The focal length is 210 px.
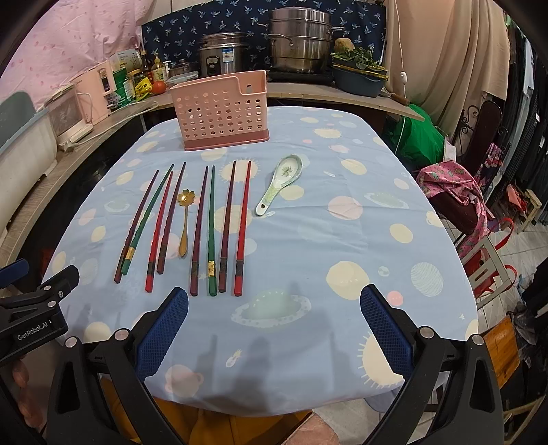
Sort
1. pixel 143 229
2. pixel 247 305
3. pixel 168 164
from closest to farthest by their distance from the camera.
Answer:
pixel 247 305 → pixel 143 229 → pixel 168 164

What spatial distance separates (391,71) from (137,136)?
51.22 inches

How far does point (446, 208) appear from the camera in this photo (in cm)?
75.0

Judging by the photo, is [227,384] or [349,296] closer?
[227,384]

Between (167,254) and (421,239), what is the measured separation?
1.091 feet

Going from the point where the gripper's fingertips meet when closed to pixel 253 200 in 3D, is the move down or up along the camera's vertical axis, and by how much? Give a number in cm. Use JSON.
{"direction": "up", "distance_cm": 7.8}

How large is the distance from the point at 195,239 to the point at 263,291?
107mm

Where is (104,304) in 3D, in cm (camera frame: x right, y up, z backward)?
(-21.1, -9.2, -18.7)

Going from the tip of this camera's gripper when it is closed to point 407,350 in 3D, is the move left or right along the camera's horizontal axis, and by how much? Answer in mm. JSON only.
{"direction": "right", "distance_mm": 49}

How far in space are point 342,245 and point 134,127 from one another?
0.83 meters

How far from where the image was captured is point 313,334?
0.18m

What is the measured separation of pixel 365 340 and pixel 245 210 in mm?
212

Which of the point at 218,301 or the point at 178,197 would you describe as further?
the point at 178,197

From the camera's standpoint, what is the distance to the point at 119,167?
0.39 metres

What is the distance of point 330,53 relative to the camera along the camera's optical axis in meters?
0.68

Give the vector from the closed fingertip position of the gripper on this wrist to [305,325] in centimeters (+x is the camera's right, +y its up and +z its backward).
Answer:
(2.7, -5.2, -5.4)

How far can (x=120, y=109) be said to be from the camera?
583 mm

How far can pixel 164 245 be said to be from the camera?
0.24m

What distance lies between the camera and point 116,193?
0.33 m

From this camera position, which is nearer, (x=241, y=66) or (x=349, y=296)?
(x=349, y=296)

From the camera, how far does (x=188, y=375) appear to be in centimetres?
14.9

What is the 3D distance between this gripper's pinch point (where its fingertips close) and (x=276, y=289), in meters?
0.08

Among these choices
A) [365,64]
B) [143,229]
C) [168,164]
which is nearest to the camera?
[143,229]

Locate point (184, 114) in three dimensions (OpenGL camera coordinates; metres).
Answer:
(-0.181, 0.229, -0.348)

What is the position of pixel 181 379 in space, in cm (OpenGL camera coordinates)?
(-8.6, -13.7, -14.5)

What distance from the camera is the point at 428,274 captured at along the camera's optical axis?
20.8 cm

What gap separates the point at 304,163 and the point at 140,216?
11.22 inches
